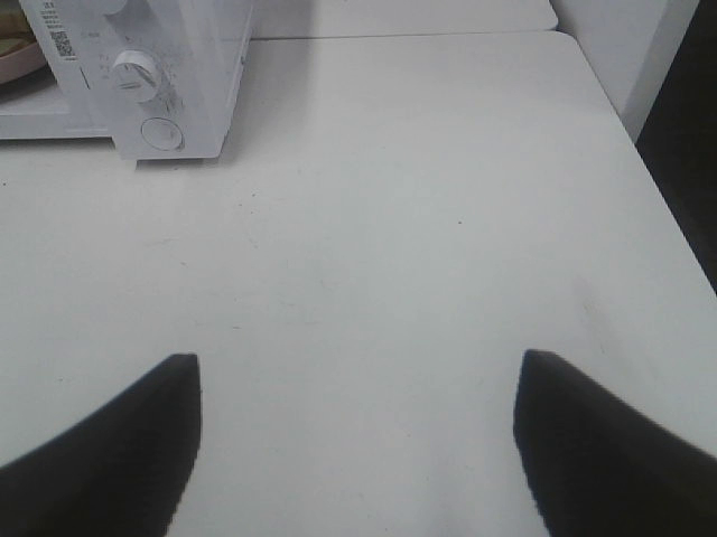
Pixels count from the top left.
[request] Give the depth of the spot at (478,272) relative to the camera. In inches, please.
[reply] The depth is 17.6 inches.
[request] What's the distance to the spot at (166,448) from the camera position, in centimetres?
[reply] Close to 9.9 centimetres.
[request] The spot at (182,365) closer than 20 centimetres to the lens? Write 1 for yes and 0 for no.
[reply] 1
